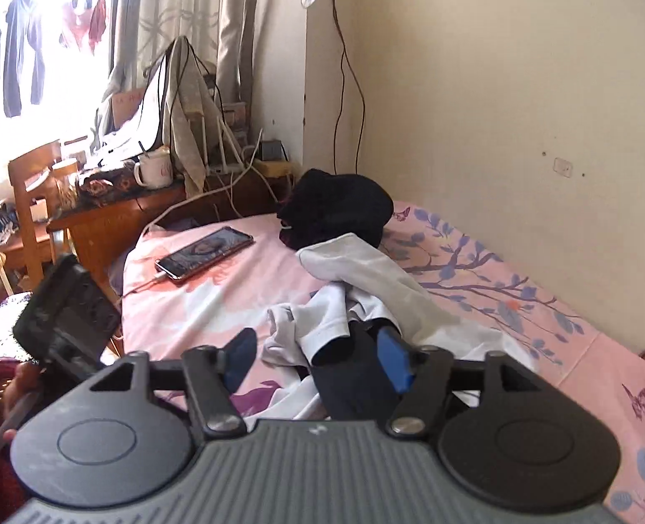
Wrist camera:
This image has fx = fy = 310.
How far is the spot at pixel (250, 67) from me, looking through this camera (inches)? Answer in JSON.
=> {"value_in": 39.1}
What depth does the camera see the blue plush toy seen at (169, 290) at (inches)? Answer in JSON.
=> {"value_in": null}
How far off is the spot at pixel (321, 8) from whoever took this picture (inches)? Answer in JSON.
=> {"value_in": 24.1}
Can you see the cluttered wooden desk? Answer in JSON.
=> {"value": true}
